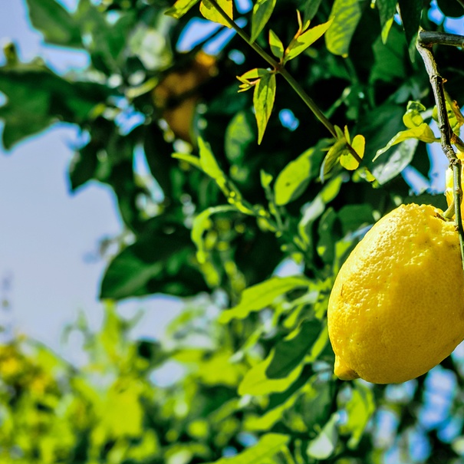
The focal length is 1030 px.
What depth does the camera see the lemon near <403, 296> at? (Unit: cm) In camera coordinates, the lemon near <403, 296> has a depth of 48.6 centimeters.
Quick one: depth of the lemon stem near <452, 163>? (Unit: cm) From the viewpoint of this photo, the lemon stem near <452, 163> is 45.4 centimeters away.
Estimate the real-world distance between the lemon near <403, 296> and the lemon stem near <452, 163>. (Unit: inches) A straight line from the lemon near <403, 296> to the lemon stem near <452, 163> would be 2.7 inches long.
